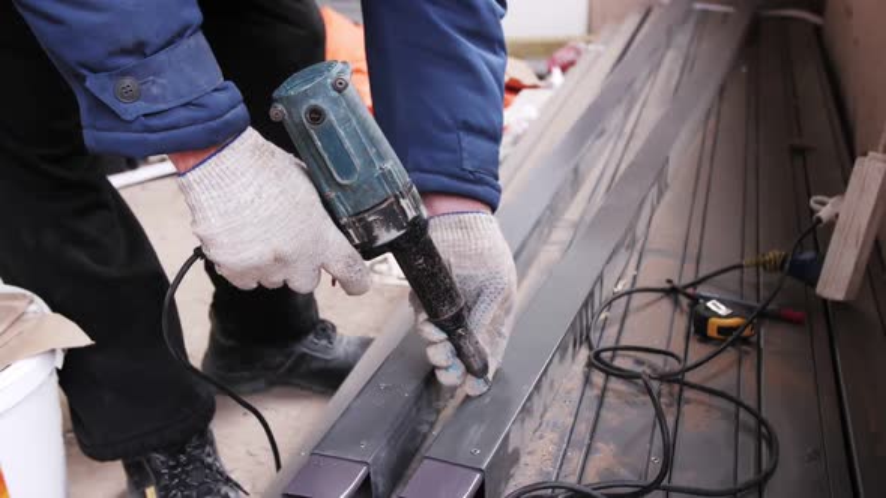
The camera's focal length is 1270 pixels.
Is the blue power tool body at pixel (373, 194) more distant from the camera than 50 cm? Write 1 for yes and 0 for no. 1
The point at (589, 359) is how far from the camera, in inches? about 56.4 in
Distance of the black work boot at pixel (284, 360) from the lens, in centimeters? about 158.2 cm
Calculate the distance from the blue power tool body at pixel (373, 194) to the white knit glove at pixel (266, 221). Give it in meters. about 0.092 m
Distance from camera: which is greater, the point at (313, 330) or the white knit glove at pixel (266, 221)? the point at (313, 330)
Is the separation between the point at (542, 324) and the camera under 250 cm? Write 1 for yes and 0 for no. 1
